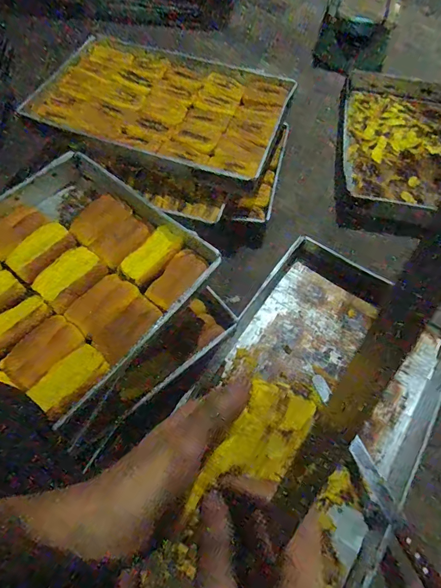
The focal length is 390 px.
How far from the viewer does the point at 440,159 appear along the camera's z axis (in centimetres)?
111.4

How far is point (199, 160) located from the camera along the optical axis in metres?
0.926

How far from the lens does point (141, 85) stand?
106.5 cm

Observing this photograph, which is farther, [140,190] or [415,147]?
[415,147]

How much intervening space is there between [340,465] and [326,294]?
1.158 feet

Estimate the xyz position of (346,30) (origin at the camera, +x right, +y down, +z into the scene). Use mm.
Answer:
(435, -910, 1333)

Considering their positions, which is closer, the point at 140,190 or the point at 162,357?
the point at 162,357

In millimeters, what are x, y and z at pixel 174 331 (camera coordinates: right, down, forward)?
(-78, 63, 648)

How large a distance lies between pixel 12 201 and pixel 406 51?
4.409 feet

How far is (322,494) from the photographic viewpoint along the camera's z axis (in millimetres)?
700

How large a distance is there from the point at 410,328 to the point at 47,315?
72.8cm

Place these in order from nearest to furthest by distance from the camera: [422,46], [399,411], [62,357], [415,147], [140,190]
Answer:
[62,357]
[399,411]
[140,190]
[415,147]
[422,46]

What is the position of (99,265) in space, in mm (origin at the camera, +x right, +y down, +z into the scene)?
(-209, -49, 667)

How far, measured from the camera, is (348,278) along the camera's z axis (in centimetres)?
90.8

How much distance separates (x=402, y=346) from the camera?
2.715 ft

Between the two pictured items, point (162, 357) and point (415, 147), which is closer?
point (162, 357)

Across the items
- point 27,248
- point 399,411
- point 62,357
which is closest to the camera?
point 62,357

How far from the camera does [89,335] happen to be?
2.000 feet

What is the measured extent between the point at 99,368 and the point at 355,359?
532 millimetres

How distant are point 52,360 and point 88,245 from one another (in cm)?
21.2

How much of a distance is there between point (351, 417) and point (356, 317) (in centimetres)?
21.9

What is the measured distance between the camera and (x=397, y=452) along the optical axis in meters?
0.726

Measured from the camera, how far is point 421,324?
83.7cm
